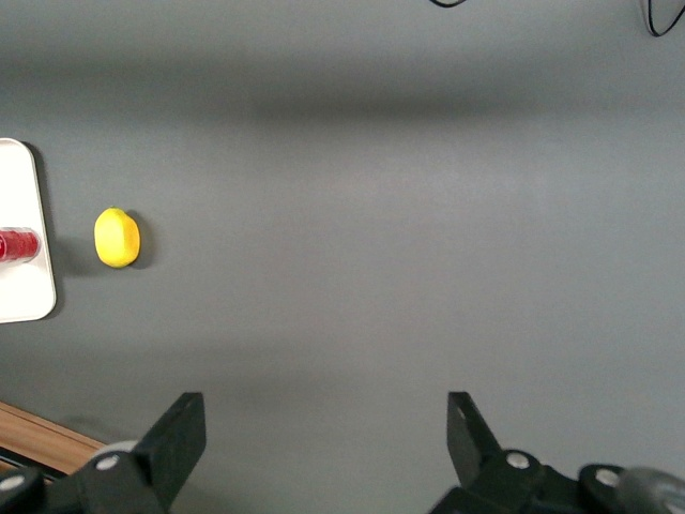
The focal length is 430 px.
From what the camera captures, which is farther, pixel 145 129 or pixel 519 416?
pixel 519 416

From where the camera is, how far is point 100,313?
1.958 feet

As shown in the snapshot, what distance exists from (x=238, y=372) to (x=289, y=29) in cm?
47.1

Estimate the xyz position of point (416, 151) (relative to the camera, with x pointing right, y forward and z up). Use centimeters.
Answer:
(9.1, 57.3, 13.8)

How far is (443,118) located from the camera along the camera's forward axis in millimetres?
568

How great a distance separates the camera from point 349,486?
63.7 centimetres

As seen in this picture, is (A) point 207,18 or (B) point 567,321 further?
(B) point 567,321

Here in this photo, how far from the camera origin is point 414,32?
554 millimetres

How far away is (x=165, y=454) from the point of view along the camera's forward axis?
11.4cm

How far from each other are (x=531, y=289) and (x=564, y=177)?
16.0 centimetres

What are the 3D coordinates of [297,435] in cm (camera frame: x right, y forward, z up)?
(-7.6, 62.4, -26.6)

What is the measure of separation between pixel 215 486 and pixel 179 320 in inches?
10.16

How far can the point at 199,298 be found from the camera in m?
0.594

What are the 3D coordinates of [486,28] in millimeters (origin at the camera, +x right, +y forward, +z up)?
(178, 555, 293)

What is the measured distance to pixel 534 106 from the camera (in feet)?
1.860

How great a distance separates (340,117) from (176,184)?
9.46 inches

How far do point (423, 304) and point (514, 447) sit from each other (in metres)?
0.275

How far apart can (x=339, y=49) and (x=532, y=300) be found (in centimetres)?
43.0

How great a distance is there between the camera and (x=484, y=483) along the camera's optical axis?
9.4cm

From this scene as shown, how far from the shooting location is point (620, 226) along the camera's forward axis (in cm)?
59.0
